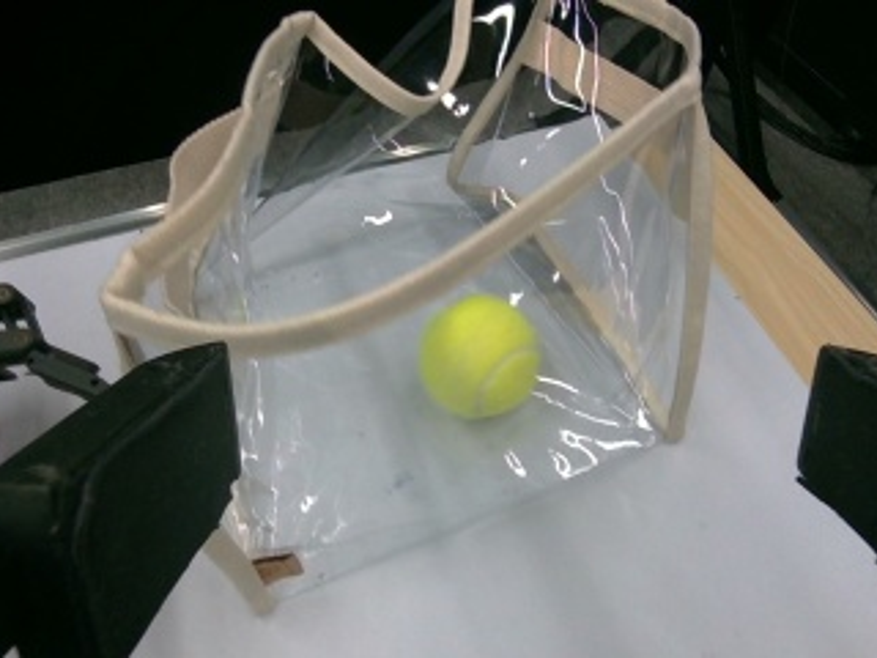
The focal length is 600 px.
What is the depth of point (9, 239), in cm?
124.3
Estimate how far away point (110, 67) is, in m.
1.15
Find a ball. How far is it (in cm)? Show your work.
Pixel: (478, 357)
Edge pixels: (480, 294), (480, 418)
Size in the image = 418 − 294 = 124 px
Physical size ≈ 7.2 cm
Distance = focal length × physical size ÷ size in the image = 600 × 7.2 ÷ 124 = 34.8 cm
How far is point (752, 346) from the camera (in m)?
0.39
